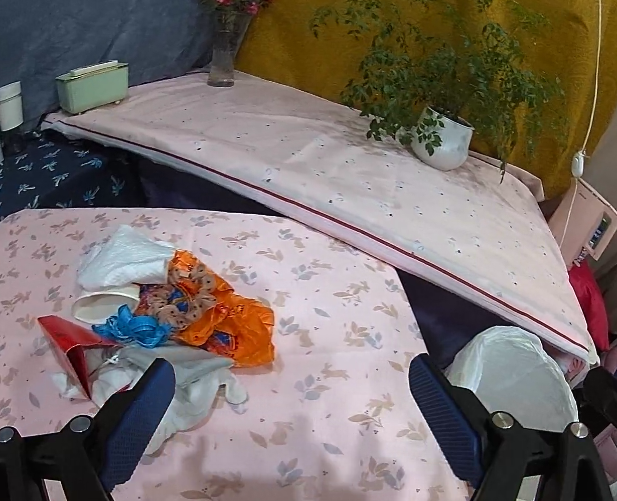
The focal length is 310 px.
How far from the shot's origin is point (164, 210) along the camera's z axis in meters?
0.423

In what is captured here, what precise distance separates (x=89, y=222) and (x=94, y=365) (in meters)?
0.277

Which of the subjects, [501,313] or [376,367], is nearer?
[376,367]

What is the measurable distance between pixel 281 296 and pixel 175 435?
194 millimetres

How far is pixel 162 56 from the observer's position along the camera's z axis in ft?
2.788

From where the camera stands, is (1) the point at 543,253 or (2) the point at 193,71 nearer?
(1) the point at 543,253

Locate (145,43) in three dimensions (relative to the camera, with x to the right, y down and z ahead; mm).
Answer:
(-523, -704, 753)

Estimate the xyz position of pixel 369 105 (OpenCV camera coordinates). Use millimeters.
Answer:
(139, -323, 623)

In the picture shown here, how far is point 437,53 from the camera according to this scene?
1.753ft

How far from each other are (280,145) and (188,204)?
0.296 metres

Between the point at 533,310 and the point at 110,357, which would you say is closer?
the point at 110,357

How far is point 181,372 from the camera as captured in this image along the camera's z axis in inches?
8.16

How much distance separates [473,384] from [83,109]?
97.2 centimetres

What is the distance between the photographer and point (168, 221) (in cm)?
40.4

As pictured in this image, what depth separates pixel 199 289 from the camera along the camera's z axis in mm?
260

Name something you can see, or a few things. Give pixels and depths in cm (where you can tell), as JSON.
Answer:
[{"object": "dark blue cloth", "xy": [13, 185]}, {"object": "orange wrapper", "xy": [239, 331], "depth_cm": 28.4}, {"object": "red carton", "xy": [73, 346], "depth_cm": 16.9}, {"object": "pink floral table", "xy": [289, 446], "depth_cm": 22.5}]

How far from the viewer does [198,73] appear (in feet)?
3.344

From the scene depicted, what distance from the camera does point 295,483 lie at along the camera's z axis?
0.201m
